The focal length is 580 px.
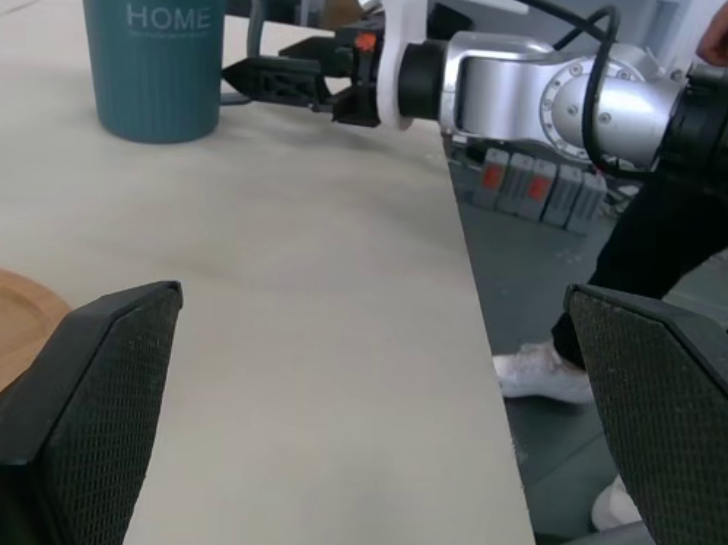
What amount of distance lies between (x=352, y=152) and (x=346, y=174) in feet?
0.111

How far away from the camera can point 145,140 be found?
34.2 centimetres

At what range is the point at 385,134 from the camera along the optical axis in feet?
1.389

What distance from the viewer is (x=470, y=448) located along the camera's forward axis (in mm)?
209

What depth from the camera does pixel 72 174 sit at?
30.2cm

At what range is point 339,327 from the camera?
24.7cm

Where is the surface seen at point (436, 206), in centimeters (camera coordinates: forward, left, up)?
(34.8, -4.3, 4.0)

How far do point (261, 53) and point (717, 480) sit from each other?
49.8 centimetres

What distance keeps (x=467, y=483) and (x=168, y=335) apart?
134mm

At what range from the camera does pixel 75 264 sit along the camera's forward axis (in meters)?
0.244

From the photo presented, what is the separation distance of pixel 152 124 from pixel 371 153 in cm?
14.3

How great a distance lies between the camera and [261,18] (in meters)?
0.385

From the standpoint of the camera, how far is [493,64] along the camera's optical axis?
0.336 m

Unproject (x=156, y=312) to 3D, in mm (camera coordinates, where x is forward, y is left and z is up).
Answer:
(91, 33, -6)

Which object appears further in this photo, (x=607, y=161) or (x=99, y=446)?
(x=607, y=161)

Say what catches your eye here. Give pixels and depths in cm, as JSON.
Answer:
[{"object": "mug", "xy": [153, 44], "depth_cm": 30.6}]

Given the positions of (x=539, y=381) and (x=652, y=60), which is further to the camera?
(x=539, y=381)

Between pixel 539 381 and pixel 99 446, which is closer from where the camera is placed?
pixel 99 446
